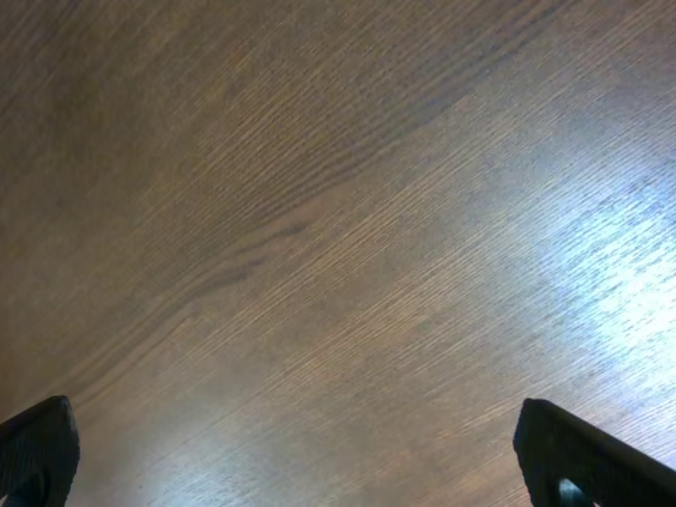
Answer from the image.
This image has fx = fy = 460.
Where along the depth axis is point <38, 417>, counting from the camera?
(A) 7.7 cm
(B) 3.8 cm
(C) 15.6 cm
A
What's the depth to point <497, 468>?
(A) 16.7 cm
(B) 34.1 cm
B
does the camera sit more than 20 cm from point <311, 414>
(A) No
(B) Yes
B
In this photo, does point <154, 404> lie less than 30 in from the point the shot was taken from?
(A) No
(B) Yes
B
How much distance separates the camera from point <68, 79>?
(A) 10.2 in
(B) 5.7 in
A
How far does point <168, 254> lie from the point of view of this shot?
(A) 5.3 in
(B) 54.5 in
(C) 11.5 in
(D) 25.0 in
C
